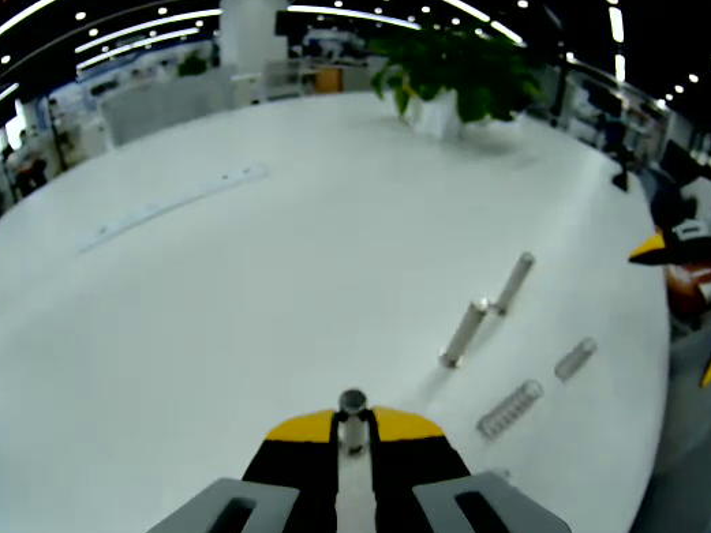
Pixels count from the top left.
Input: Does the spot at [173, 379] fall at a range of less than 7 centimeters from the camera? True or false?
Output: False
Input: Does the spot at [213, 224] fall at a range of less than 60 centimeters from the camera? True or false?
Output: True
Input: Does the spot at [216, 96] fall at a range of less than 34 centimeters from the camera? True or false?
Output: False
